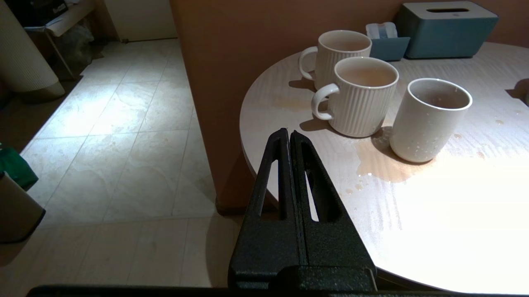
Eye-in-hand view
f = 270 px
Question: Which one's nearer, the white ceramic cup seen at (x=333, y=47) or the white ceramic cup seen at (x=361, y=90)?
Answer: white ceramic cup seen at (x=361, y=90)

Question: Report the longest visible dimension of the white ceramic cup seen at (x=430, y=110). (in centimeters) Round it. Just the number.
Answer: 12

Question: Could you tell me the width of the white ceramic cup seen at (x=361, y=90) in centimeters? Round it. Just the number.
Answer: 9

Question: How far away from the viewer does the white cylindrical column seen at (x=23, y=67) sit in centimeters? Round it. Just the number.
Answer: 162

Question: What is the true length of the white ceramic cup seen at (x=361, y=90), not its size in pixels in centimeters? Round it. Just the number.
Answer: 13

